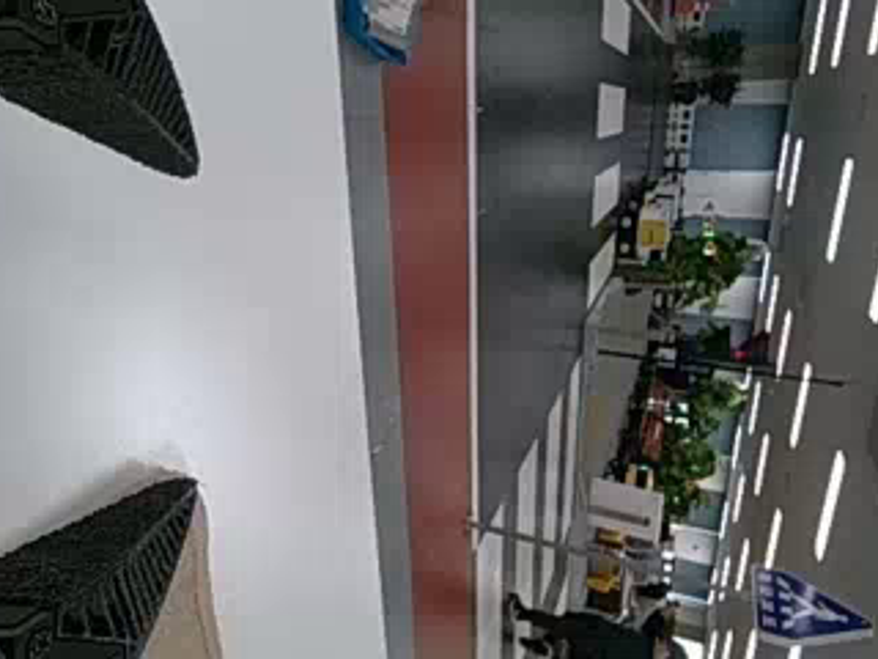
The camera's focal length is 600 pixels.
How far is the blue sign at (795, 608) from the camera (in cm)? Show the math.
True size ≈ 43.1 cm
Endpoints: (755, 608), (849, 608)
Apparent size = 849 − 755 = 94 px
Distance = focal length × true size ÷ apparent size = 600 × 43.1 ÷ 94 = 275.1 cm
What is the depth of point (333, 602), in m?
0.56
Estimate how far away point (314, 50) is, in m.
0.43
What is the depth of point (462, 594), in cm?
367.4
